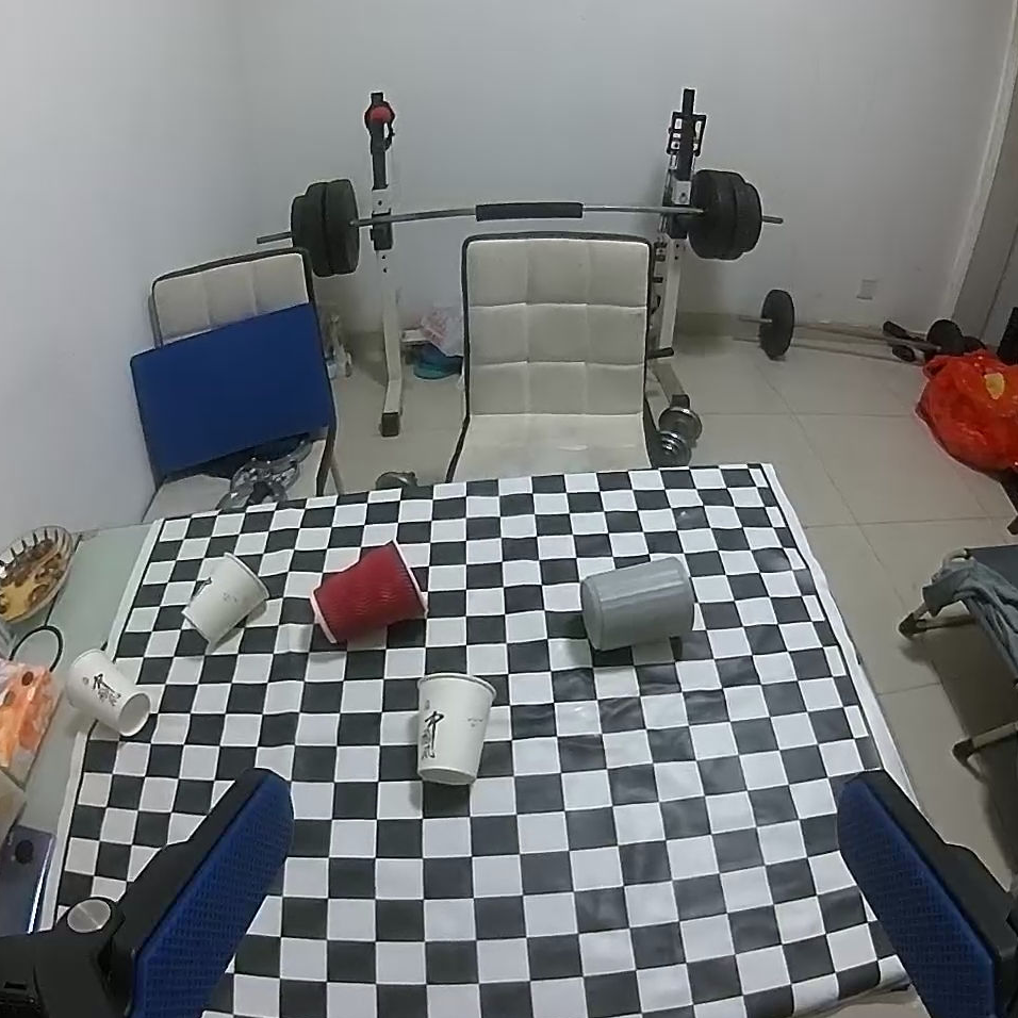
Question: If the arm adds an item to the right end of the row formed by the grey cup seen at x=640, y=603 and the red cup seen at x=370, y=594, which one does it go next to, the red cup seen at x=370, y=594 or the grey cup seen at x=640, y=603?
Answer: the grey cup

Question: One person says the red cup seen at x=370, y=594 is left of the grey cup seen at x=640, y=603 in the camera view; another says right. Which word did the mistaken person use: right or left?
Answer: right

